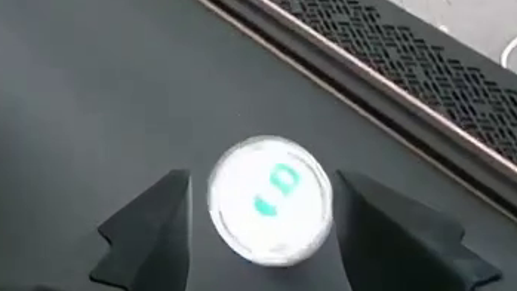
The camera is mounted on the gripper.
Prompt: To center the white round container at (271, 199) on the gripper's axis, what sideways and vertical motion is required? Use cm. Round it. Reply in plain English.
Response: To face the white round container head-on, the hand should translate 1 centimeter to the right and 6 centimeters down.

Prompt: What's the depth of the white round container in this frame? Use cm. Round it. Reply in plain English.
Response: Relative to the camera, the white round container sits at a depth of 21 centimeters.

